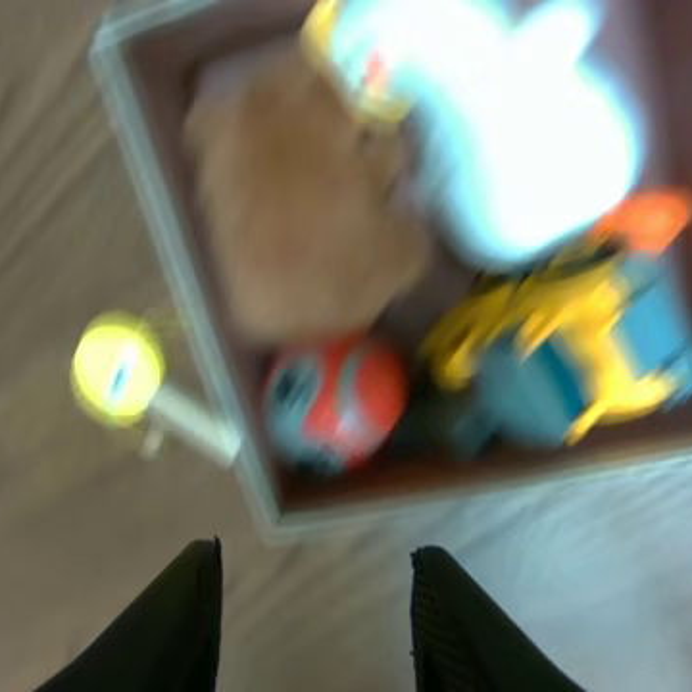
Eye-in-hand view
**If this photo were printed on thin paper, held up to a light and viewed from the back, on which side would the white duck plush at (x=533, y=150) be: left or right?
(a) right (b) left**
(b) left

**Is it untrue that the brown plush at (x=320, y=248) is not left of the white duck plush at (x=533, y=150)?
(a) no (b) yes**
(b) yes

